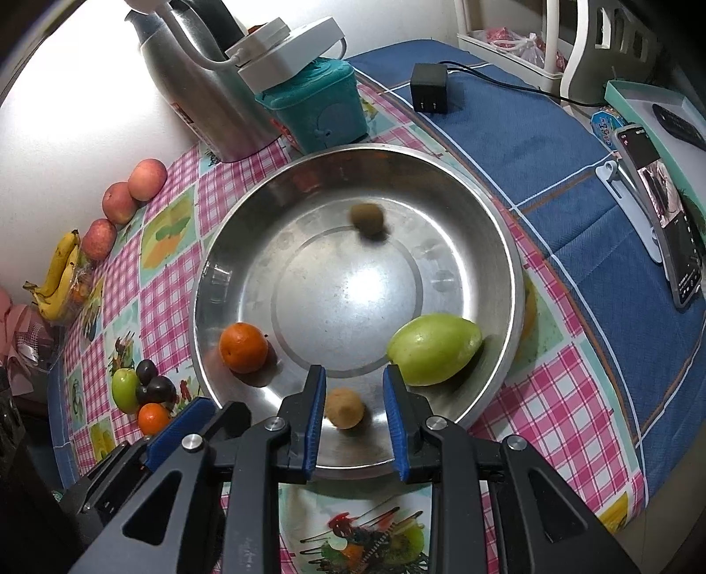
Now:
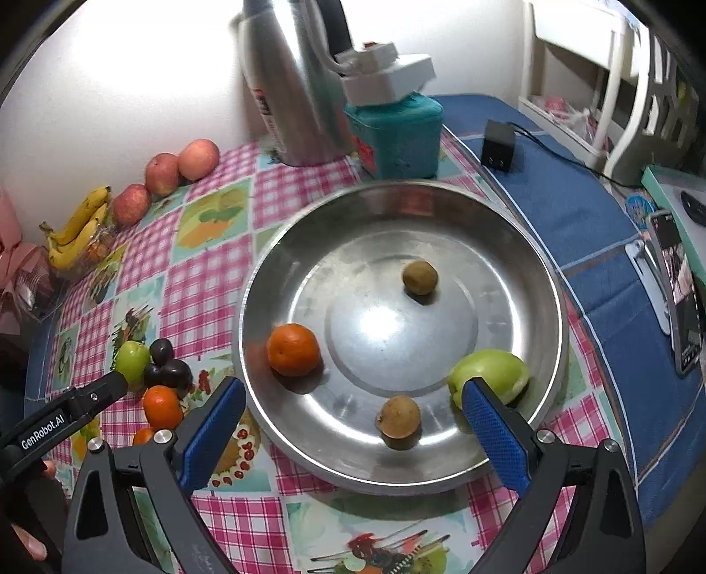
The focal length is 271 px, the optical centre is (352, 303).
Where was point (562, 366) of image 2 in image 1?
[518, 321]
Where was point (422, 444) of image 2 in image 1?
[378, 421]
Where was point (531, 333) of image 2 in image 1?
[481, 287]
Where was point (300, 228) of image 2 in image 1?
[231, 229]
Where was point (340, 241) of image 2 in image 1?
[275, 229]
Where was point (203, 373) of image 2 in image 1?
[183, 383]
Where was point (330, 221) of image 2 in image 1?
[260, 212]
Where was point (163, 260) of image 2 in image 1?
[134, 285]
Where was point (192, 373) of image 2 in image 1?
[174, 385]
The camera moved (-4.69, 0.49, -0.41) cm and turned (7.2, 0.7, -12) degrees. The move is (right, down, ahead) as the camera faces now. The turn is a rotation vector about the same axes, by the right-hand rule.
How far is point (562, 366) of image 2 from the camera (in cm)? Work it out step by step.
Match in image 1: (518, 321)
Lens distortion: too large to triangulate
Depth ≈ 12.6 cm
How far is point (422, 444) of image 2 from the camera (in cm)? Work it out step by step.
Match in image 1: (378, 421)
Lens distortion: too large to triangulate
Depth ≈ 15.1 cm
